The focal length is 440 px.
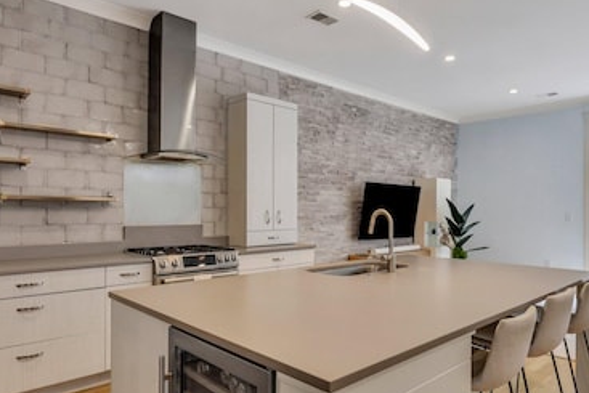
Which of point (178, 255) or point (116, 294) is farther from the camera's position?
point (178, 255)

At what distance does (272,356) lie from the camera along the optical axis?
3.46ft

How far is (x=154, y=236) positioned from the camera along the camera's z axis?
3.73m

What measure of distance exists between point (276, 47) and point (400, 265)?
2.52m

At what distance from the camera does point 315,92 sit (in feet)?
16.4

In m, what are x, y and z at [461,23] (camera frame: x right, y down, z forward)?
(1.39, -1.43, 3.57)

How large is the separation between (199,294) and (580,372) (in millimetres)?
2335

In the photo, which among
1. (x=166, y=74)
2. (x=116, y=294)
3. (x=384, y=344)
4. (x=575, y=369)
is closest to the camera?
(x=384, y=344)

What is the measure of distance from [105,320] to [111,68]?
6.28ft

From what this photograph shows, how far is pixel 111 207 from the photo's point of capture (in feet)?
11.5

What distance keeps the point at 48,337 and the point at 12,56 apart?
1.88 metres

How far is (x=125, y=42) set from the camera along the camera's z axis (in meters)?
3.60

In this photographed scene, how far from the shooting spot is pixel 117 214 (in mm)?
3552

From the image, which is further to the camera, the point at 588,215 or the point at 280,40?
the point at 588,215

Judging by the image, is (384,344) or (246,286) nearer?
(384,344)

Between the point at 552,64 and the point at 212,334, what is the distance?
15.8 feet

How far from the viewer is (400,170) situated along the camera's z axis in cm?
616

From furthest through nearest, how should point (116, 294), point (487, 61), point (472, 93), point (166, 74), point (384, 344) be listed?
point (472, 93), point (487, 61), point (166, 74), point (116, 294), point (384, 344)

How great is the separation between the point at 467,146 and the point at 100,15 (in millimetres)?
5852

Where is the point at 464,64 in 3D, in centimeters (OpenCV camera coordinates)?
(184, -141, 461)

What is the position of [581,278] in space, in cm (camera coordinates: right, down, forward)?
(159, 45, 230)

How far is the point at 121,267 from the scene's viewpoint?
120 inches

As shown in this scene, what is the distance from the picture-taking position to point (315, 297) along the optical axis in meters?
1.75
